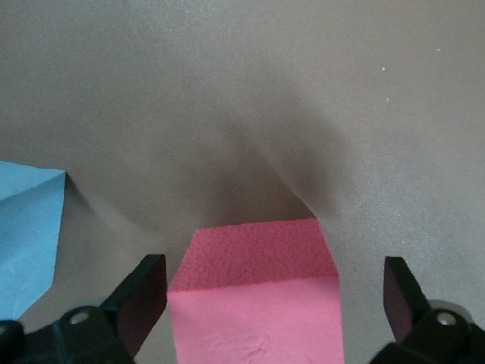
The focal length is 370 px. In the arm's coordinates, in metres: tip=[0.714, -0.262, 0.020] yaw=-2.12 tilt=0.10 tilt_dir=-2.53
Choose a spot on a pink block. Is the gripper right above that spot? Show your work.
Pink block: at (255, 296)
Where the gripper would land: (275, 278)
Gap right in the image ≈ -0.007 m
Gap up in the image ≈ 0.012 m (as if seen from straight overhead; perspective puts the point's pixel below the landing spot)
Image right, in the arm's axes = (cos(yaw), sin(yaw)) = (cos(-2.12), sin(-2.12)) = (-0.522, -0.853)
Image up, in the arm's axes = (-sin(yaw), cos(yaw)) = (0.853, -0.522)
Move = gap right * image right + gap up * image up = -0.007 * (-0.522, -0.853) + 0.012 * (0.853, -0.522) = (0.014, 0.000) m
Goal = tip + move = (0.714, -0.262) + (0.014, 0.000) = (0.728, -0.262) m
Distance to move = sqrt(0.014^2 + 0.000^2) = 0.014 m
Lined up (within 0.02 m)? 0.014 < 0.02, so yes
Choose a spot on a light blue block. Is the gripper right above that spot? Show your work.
Light blue block: at (24, 195)
Where the gripper would land: (275, 278)
Gap right in the image ≈ -0.098 m
Gap up in the image ≈ 0.043 m
Image right, in the arm's axes = (cos(yaw), sin(yaw)) = (cos(-2.12), sin(-2.12)) = (-0.522, -0.853)
Image up, in the arm's axes = (-sin(yaw), cos(yaw)) = (0.853, -0.522)
Move = gap right * image right + gap up * image up = -0.098 * (-0.522, -0.853) + 0.043 * (0.853, -0.522) = (0.088, 0.061) m
Goal = tip + move = (0.714, -0.262) + (0.088, 0.061) = (0.802, -0.201) m
Distance to move = sqrt(0.088^2 + 0.061^2) = 0.107 m
Lined up (within 0.02 m)? 0.107 >= 0.02, so no
